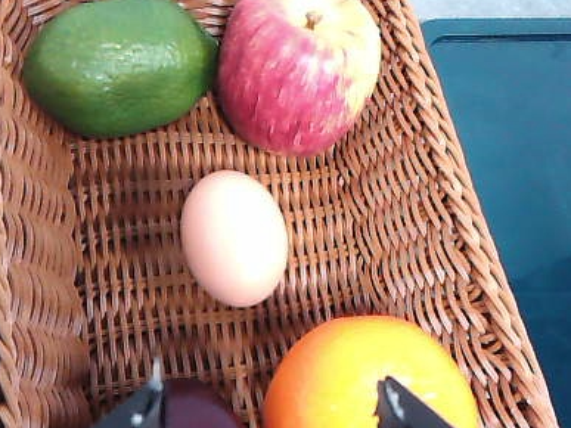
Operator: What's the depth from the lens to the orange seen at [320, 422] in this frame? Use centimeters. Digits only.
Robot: 22.8
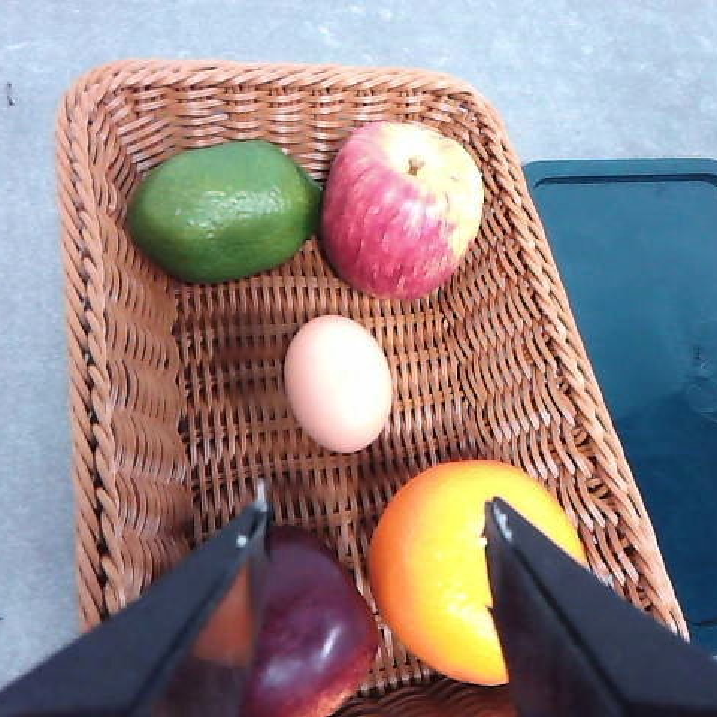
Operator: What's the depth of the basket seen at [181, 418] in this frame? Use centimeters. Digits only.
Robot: 28.4
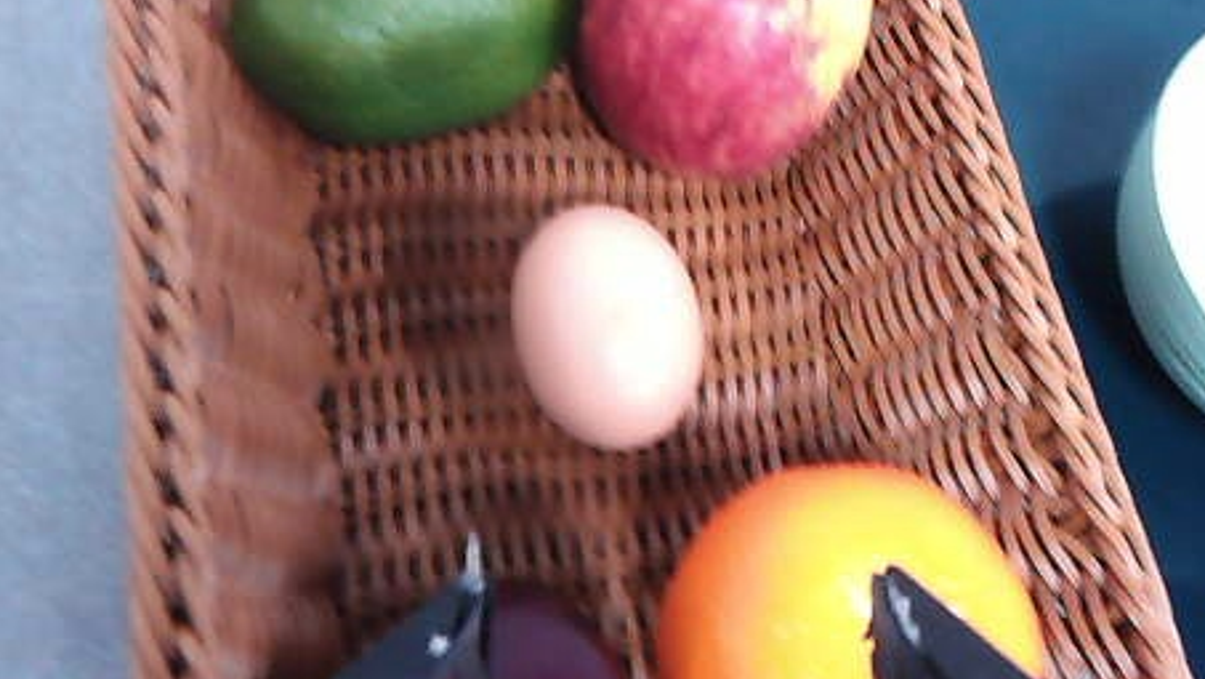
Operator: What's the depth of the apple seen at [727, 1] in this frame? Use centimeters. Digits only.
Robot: 27.0
